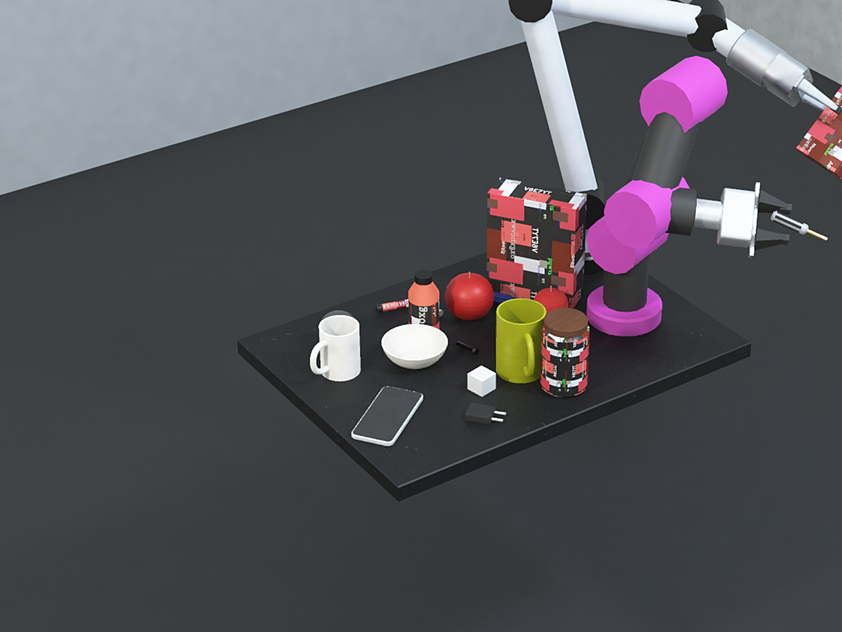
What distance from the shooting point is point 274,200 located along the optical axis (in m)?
5.283

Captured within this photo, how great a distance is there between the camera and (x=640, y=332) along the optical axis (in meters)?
3.412

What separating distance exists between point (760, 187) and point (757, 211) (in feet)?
7.096

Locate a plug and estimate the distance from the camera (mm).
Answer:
(481, 413), 3205 mm

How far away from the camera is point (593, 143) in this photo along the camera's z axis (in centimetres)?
553.5

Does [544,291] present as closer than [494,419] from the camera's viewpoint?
No

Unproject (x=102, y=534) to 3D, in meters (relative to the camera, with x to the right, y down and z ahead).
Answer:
(-0.649, 0.443, 4.107)

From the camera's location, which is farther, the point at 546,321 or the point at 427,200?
the point at 427,200

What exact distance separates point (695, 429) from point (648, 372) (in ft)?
3.620

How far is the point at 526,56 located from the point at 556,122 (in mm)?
2599

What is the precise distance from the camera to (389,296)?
3.534 meters

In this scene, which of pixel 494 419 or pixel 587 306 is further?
pixel 587 306

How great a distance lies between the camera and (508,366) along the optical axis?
3.291 metres

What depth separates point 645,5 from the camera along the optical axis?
3.436 m

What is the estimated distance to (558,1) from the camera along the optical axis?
3353 mm

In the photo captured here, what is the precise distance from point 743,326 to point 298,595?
1381 mm

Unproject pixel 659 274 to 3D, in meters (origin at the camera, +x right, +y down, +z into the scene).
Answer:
(0.586, -0.102, 4.947)

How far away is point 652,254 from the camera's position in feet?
16.493

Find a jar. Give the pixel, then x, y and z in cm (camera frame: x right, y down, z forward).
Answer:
(565, 352), at (23.0, 5.9, 321.2)
